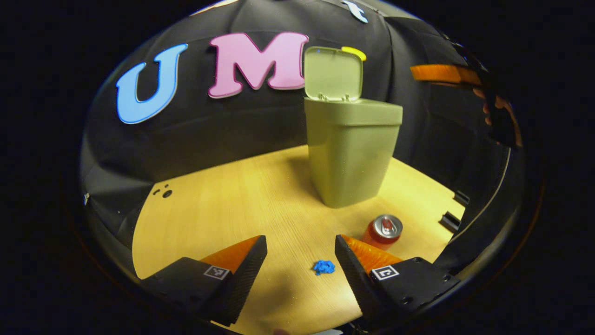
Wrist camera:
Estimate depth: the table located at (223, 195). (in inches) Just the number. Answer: 16.9
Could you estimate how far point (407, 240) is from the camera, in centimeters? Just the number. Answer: 24.9
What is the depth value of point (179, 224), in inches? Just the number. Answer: 11.8
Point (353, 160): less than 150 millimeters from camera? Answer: nope
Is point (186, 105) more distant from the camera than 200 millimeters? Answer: yep
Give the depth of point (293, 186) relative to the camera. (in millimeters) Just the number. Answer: 467
